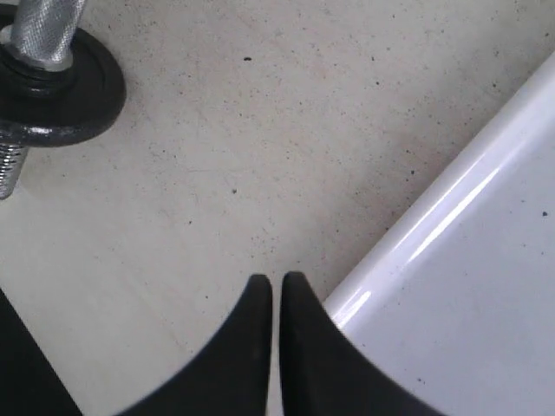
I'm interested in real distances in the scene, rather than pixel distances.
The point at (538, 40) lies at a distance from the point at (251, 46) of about five inches.
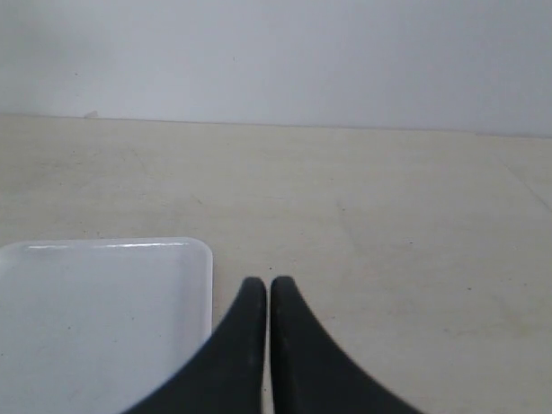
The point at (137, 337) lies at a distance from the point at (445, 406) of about nine inches.
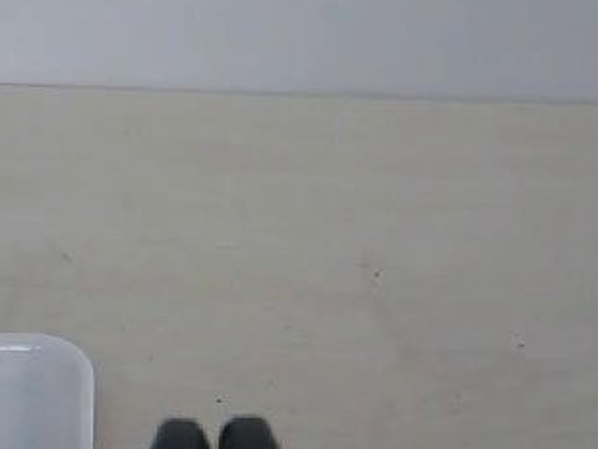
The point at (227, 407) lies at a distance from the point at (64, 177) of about eight inches.
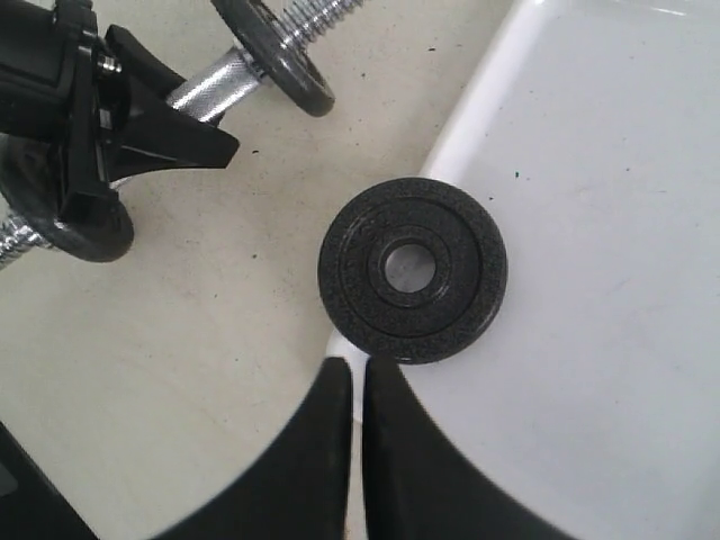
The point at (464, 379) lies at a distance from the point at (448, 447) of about seven inches.
